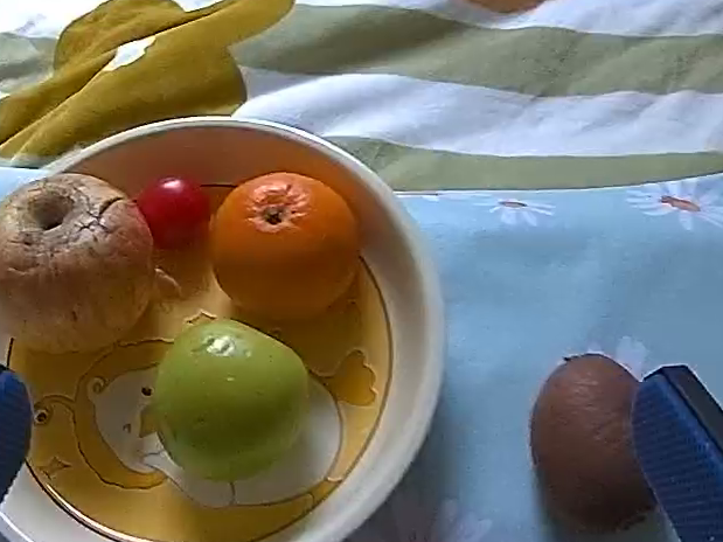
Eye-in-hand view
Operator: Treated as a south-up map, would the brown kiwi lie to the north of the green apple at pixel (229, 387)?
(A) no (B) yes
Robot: B
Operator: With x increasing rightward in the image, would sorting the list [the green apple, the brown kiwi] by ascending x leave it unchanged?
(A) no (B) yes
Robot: B
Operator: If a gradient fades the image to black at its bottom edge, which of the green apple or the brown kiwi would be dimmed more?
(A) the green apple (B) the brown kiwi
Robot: B
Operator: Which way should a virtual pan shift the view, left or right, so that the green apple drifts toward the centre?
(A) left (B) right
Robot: A
